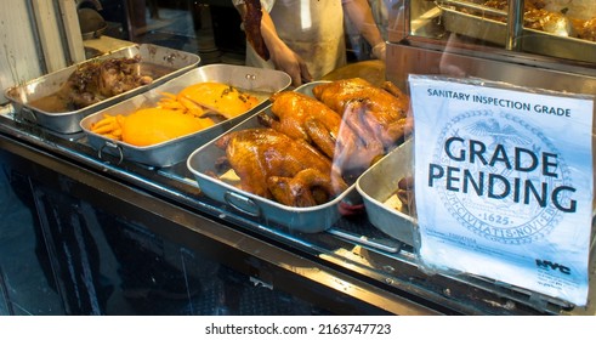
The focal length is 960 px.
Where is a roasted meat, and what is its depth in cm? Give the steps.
Location: (281, 168)
Endpoints: (216, 141), (340, 192)
Apparent span = sqrt((340 - 216)^2 + (192 - 141)^2) = 134 px
Real span: about 23.2 cm
Depth = focal length * real span / apparent span = 960 * 23.2 / 134 = 166.2 cm
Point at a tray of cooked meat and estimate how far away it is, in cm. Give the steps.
Location: (304, 153)
Endpoints: (206, 194), (408, 105)
Apparent span = sqrt((408 - 206)^2 + (194 - 105)^2) = 221 px
Real span: about 38.9 cm
Depth = focal length * real span / apparent span = 960 * 38.9 / 221 = 169.0 cm
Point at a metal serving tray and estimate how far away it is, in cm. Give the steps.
Location: (175, 86)
Endpoints: (95, 147), (287, 74)
Apparent span = sqrt((287 - 95)^2 + (147 - 74)^2) = 205 px
Real span: about 43.7 cm
Depth = focal length * real span / apparent span = 960 * 43.7 / 205 = 204.6 cm
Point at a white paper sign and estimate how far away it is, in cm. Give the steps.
Location: (504, 182)
Endpoints: (450, 80), (574, 304)
Apparent span = sqrt((574 - 450)^2 + (304 - 80)^2) = 256 px
Real span: about 36.6 cm
Depth = focal length * real span / apparent span = 960 * 36.6 / 256 = 137.2 cm
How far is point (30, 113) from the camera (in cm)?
203.7
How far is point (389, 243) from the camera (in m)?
1.558
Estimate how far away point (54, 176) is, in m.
1.935
